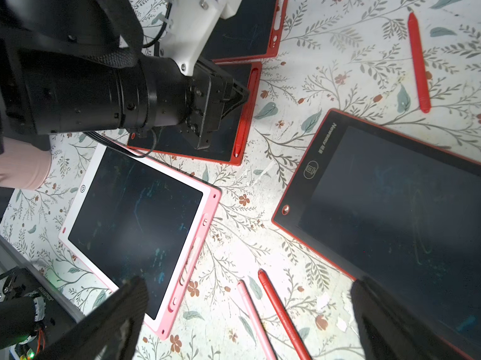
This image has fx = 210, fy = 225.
The side of the gripper that the pink tablet near column 135, row 227 is on is the left.
With the gripper as reference, the red stylus near column 413, row 26 sits to the right.
The planar move that aligns the end effector with the pink stylus near column 250, row 309 is 0.4 centimeters to the left and 14.6 centimeters down.
Going by the hand-eye camera, the hand must shift toward the red stylus near column 413, row 26 up.
The along-axis distance from the fingertips to the pink tablet near column 135, row 227 works out to 18.2 centimeters.
Measured along the approach axis, the fingertips are short of the pink stylus near column 250, row 309 by 8.1 centimeters.
